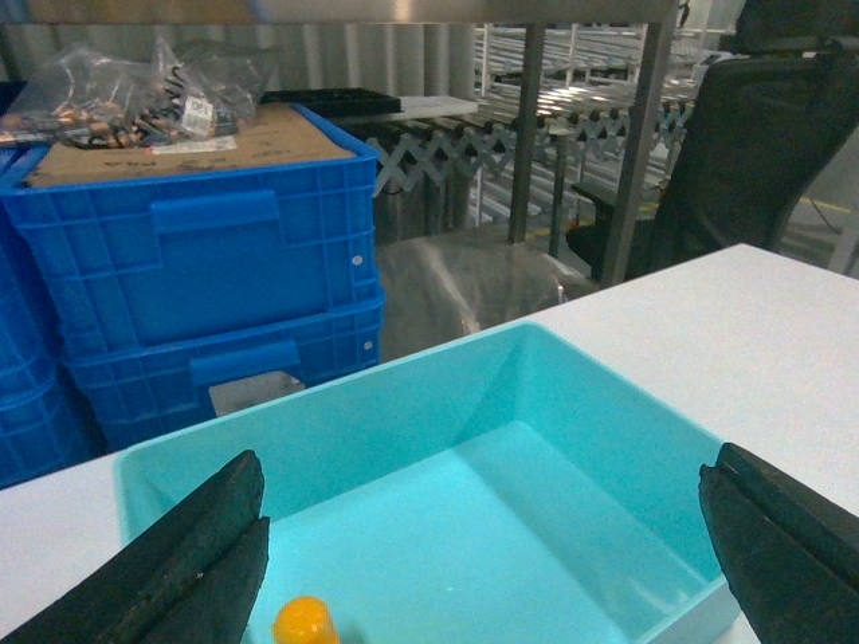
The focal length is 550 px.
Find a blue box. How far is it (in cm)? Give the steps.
Location: (150, 262)
Opposite edges: (36, 257), (371, 202)
Size in pixels = sqrt((371 - 36)^2 + (257 - 202)^2) = 339 px
Real size ≈ 29.0 cm
Depth = focal length * real size / size in pixels = 550 * 29.0 / 339 = 47.1 cm
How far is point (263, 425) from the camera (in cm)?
35.2
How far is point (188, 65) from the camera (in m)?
0.658
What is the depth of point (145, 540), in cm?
7.9
